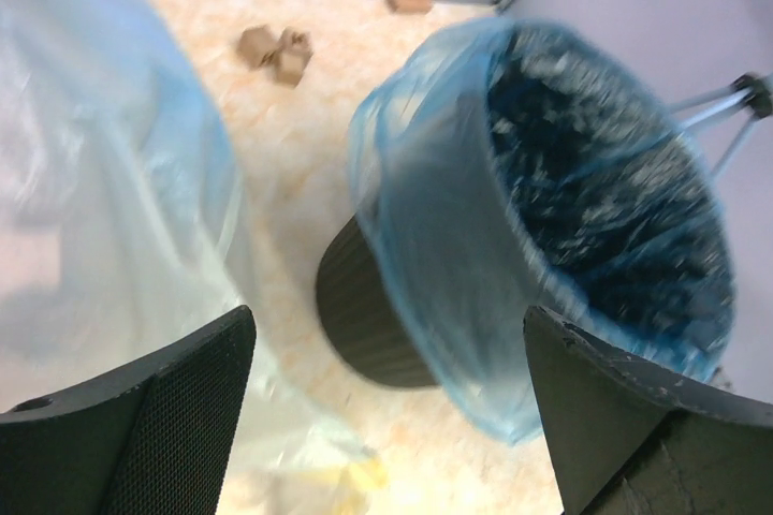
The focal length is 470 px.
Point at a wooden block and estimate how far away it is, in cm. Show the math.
Location: (257, 47)
Edge pixels: (242, 57), (272, 34)
Span in the image = √((272 − 242)² + (57 − 34)²) = 38 px
True span ≈ 4.1 cm
Distance from the camera = focal length × true span / span in the image = 470 × 4.1 / 38 = 50.7 cm
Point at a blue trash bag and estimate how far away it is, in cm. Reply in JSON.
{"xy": [531, 190], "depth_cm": 37.6}
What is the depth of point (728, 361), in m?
0.78
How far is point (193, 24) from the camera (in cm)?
49.2
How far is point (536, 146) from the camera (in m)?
0.35
